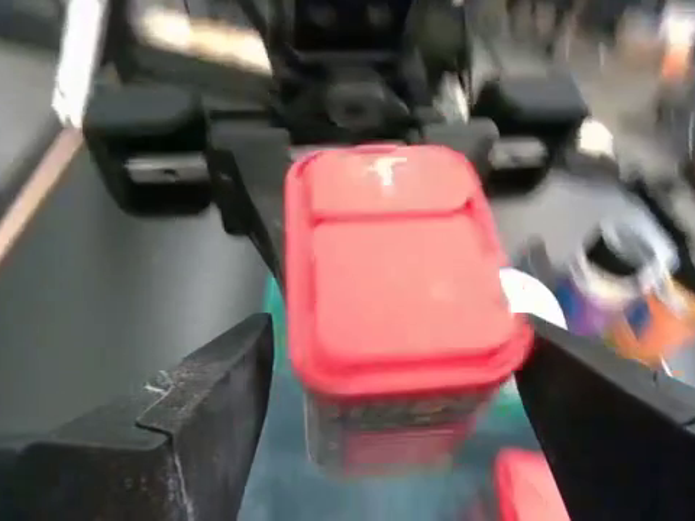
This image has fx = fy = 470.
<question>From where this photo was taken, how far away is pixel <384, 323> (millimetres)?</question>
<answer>87 mm.</answer>
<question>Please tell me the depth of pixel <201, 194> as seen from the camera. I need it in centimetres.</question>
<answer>19.1 cm.</answer>
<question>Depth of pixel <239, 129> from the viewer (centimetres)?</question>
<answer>16.0 cm.</answer>
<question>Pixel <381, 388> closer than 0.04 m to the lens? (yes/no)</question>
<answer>No.</answer>
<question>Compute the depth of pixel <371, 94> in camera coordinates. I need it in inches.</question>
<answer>6.9 in.</answer>
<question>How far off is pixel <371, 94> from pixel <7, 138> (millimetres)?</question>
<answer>384 mm.</answer>
